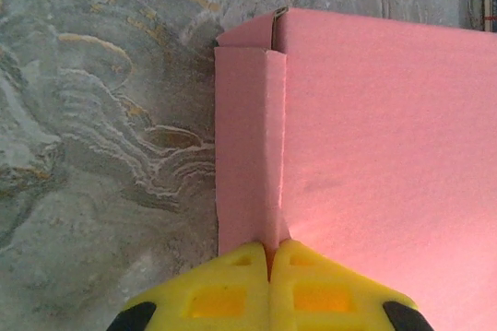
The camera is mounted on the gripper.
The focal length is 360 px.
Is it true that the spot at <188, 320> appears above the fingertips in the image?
No.

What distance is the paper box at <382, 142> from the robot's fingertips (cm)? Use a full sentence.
Measured from the fingertips, the paper box at <382, 142> is 4.9 centimetres away.

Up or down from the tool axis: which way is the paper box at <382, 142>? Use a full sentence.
In the tool frame, pointing straight at the paper box at <382, 142> requires the gripper to move up.

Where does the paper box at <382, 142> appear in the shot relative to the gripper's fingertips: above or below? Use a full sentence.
In the shot, the paper box at <382, 142> is above the gripper's fingertips.

